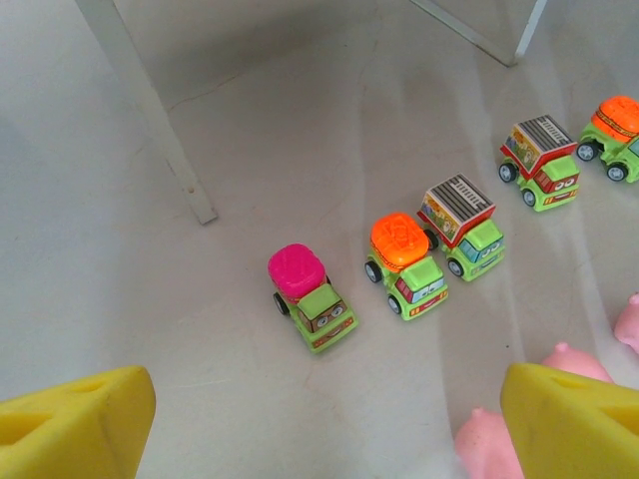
Would the orange-topped truck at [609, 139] have to move leftward in the picture to reach its centre?
(A) no
(B) yes
(B) yes

I want to add a text label beside the orange-topped truck on its side away from the gripper. Should it go to the left or right of the orange-topped truck?
(A) left
(B) right
(B) right

